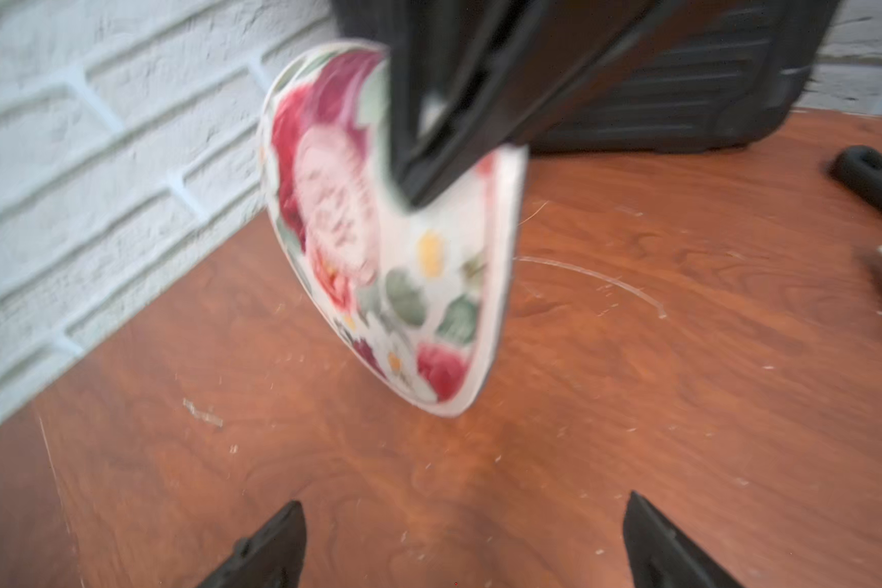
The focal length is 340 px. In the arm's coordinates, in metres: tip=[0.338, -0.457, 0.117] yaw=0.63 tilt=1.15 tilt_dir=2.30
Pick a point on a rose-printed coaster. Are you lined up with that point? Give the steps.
Rose-printed coaster: pixel (402, 274)
Where the gripper would land if lowered vertically: (513, 548)
Gap right in the image: about -0.015 m
Gap up in the image: about 0.059 m
Image right, in the arm's axes = (cos(yaw), sin(yaw)) = (cos(0.63), sin(0.63)) = (0.808, 0.589)
Image up, in the arm's axes = (-sin(yaw), cos(yaw)) = (-0.589, 0.808)
Move = gap right * image right + gap up * image up = -0.015 * (0.808, 0.589) + 0.059 * (-0.589, 0.808) = (-0.047, 0.039) m
New position = tip + move = (0.338, -0.457) + (-0.047, 0.039) = (0.291, -0.418) m
Length of the move = sqrt((-0.047)^2 + 0.039^2) = 0.061 m
Lined up (within 0.02 m)? 0.061 >= 0.02, so no
